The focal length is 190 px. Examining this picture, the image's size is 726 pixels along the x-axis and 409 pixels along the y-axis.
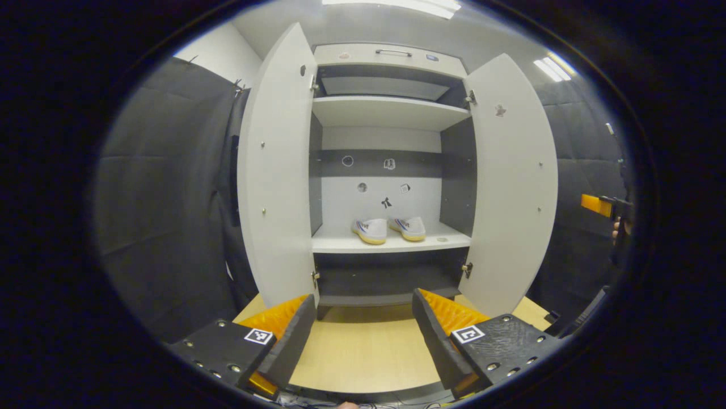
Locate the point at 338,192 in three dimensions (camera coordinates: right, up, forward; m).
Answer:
(-0.108, 0.067, 0.781)

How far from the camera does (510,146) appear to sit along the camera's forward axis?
1.051ft

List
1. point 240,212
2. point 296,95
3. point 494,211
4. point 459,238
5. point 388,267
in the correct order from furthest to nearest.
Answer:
point 388,267, point 459,238, point 494,211, point 296,95, point 240,212

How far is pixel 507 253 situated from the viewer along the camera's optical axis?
353 millimetres

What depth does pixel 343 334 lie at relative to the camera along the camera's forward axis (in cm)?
52.1

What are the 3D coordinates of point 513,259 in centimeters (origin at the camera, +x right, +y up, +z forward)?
(38.6, -15.6, 32.5)

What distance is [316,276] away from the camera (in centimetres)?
53.2

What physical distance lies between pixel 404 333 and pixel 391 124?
36.92 inches

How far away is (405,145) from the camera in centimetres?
74.1

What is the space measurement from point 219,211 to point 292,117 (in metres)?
0.910

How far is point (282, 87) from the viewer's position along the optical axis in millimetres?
234

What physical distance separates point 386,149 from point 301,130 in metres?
0.446

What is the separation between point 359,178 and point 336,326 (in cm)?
71.1

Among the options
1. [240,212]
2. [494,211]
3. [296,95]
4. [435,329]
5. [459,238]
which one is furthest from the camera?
[459,238]

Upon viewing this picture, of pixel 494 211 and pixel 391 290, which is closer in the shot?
pixel 494 211

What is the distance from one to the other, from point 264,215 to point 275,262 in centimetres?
10.4

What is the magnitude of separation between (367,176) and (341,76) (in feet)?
1.580

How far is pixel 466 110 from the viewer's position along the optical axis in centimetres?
45.2

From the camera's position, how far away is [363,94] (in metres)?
0.658

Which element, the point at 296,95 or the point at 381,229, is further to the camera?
the point at 381,229

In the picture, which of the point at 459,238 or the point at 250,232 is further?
the point at 459,238

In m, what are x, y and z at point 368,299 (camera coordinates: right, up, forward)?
(0.020, -0.400, 0.607)

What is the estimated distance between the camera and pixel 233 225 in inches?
34.49
